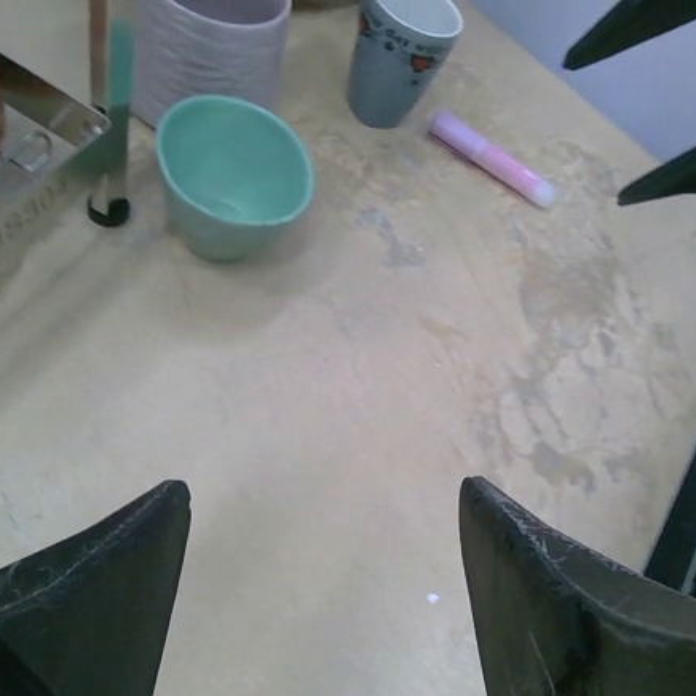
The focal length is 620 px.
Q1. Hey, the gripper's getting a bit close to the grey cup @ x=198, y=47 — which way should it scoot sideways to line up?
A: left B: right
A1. A

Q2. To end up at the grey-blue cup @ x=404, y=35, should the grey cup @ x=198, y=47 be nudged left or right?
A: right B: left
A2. A

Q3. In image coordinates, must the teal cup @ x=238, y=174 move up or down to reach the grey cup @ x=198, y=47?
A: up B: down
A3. A

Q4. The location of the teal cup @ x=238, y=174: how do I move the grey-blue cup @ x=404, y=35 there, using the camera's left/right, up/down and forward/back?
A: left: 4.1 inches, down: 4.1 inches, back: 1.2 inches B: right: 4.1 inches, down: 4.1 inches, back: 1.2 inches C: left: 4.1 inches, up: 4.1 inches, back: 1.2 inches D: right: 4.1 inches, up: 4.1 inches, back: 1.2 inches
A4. A

